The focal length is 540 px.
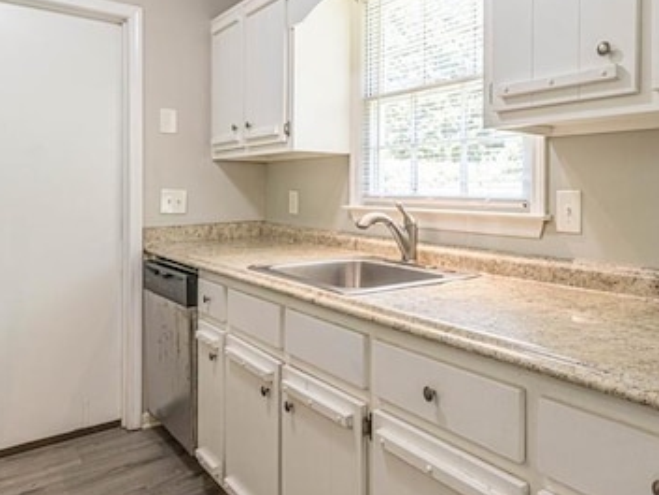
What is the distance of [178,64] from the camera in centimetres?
296

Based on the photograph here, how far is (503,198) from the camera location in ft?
5.89

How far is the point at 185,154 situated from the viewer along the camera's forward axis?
303 cm

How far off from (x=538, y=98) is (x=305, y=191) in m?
1.77

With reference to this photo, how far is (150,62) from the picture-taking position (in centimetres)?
288

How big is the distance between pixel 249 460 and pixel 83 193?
162 cm

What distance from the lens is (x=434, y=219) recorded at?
2065 millimetres

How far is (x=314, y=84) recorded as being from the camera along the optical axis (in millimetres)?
2384

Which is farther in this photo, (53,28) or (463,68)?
(53,28)

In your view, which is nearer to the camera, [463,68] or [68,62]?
[463,68]

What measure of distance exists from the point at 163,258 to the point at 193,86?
38.7 inches

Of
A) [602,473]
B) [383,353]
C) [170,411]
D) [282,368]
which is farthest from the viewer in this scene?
[170,411]

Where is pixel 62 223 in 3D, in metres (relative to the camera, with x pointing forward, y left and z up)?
(2.83, 1.27, 0.14)

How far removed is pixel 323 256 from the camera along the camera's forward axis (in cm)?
235

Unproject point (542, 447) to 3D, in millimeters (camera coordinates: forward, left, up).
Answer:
(951, -380, -351)

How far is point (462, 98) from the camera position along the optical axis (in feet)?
6.43

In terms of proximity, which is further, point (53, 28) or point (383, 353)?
point (53, 28)

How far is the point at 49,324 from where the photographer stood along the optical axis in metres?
2.85

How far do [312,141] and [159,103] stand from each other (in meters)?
0.99

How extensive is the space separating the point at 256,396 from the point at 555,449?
1.17 m

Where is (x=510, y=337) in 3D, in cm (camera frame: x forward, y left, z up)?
(104, -36, -17)

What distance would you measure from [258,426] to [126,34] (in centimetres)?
208

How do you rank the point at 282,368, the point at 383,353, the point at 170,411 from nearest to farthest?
the point at 383,353, the point at 282,368, the point at 170,411
